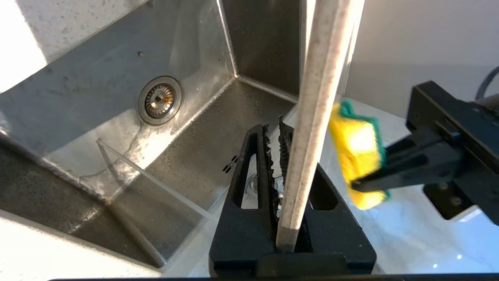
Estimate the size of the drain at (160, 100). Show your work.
Physical span ≈ 11.4 cm
Edges: (144, 121), (176, 80)
Span in pixels = sqrt((176 - 144)^2 + (121 - 80)^2) = 52 px
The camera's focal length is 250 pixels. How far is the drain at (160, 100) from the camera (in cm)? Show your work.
Distance = focal length * physical span / span in pixels = 250 * 11.4 / 52 = 54.8 cm
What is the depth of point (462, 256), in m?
0.50
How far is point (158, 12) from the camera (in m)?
0.46
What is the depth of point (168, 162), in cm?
60.0
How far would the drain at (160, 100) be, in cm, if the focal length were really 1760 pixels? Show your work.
Distance = focal length * physical span / span in pixels = 1760 * 11.4 / 52 = 385.8 cm
